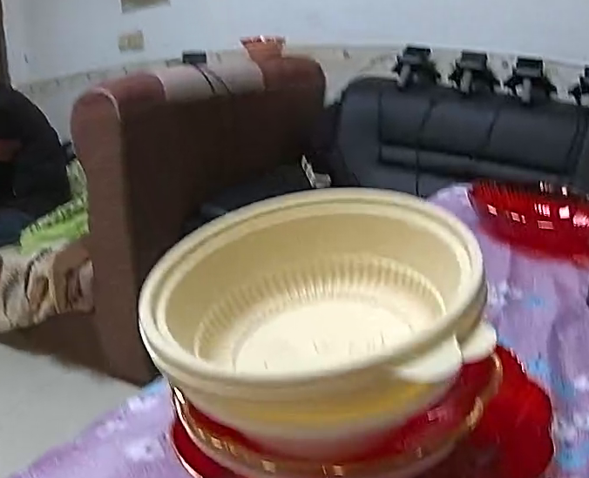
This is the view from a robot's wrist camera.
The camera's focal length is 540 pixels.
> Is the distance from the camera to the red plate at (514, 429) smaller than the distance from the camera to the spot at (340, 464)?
No.
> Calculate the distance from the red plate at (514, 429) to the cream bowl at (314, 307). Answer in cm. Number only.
13.0
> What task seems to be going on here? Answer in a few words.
Possibly stacking or unstacking dishes.
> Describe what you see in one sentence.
A cream plastic bowl sits on top of red dishware on a table with a purple patterned cloth, with another red dish nearby and a brown sofa and a black sofa in the background.
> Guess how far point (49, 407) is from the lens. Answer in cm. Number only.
153.3
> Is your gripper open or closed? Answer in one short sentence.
I can't tell, because my gripper isn't visible in this view.
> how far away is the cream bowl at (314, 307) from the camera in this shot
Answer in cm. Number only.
27.8
